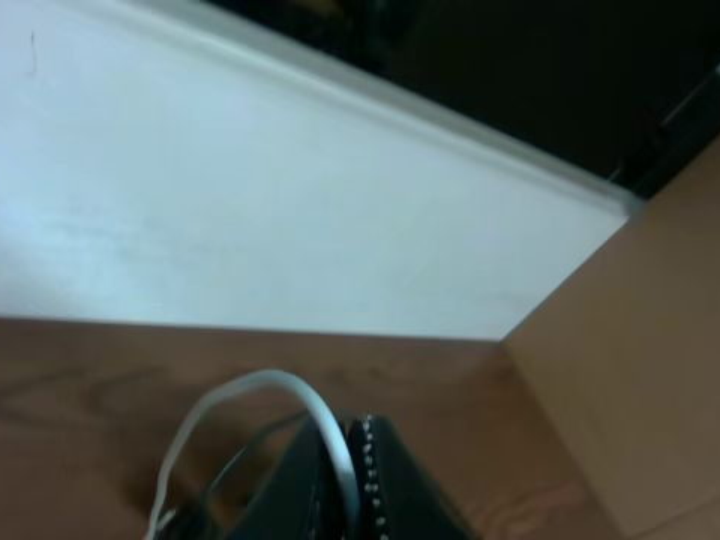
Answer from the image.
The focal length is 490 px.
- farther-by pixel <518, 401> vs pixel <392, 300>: 15.5 centimeters
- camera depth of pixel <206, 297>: 62.0 centimeters
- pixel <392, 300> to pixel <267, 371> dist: 23.6 centimeters
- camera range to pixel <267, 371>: 67.1 centimeters
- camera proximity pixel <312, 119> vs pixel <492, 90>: Pixel <312, 119>
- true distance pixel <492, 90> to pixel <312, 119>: 35.1 centimeters
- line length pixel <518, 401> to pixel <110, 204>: 79.9 centimeters
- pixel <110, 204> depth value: 46.3 centimeters
